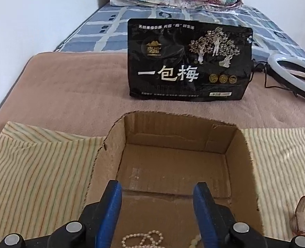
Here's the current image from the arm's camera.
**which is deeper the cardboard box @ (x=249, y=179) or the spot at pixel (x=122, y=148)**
My answer is the spot at pixel (x=122, y=148).

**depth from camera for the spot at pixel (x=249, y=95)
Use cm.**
I'd say 43.5 cm.

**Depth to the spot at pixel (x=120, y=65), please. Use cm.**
Roughly 48.8 cm from the viewpoint.

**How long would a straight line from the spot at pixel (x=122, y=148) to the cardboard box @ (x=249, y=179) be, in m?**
I'd say 0.177 m.

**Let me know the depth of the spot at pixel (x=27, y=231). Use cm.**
It's about 21.0 cm away.

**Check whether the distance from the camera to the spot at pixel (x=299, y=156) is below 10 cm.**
No

